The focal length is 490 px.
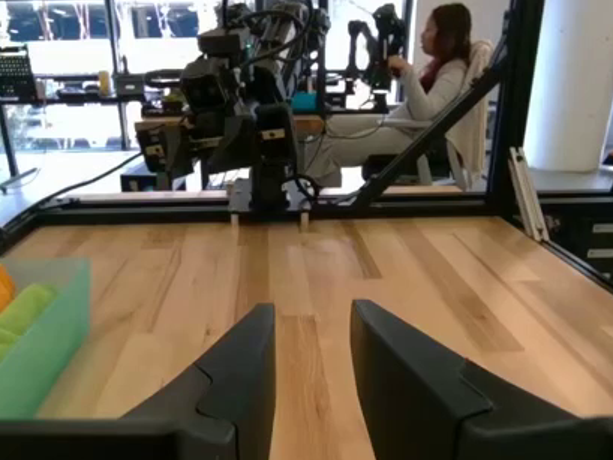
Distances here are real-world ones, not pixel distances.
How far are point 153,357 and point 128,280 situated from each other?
16.4 cm

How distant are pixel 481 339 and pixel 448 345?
0.033m

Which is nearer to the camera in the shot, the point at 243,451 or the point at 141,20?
the point at 243,451

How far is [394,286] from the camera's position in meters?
0.525

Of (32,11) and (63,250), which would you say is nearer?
(63,250)

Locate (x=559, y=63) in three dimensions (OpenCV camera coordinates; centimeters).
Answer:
(165.5, -109.3, 334.3)

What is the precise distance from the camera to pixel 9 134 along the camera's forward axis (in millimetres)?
3293

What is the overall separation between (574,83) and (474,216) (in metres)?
3.132

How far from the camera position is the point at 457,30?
2031mm

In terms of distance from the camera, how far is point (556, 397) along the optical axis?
0.359 meters

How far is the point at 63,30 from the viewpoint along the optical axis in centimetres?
322.4

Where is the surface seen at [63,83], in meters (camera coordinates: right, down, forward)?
(-1.693, -1.024, 3.249)

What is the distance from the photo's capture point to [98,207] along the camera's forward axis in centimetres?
73.6

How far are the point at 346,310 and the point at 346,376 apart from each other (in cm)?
10.4

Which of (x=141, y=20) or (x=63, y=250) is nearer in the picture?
(x=63, y=250)

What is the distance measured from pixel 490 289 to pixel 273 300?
0.231 meters

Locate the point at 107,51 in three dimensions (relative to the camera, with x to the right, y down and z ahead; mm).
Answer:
(-1396, -1247, 3292)

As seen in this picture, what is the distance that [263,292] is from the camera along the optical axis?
49.6 cm

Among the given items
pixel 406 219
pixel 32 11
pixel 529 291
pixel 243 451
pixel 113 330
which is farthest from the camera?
pixel 32 11

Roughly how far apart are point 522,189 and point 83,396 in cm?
61.3

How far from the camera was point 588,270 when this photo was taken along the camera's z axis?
1.877 feet

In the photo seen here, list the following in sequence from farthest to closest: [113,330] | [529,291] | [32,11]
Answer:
[32,11], [529,291], [113,330]

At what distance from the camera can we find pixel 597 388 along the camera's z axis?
371 mm
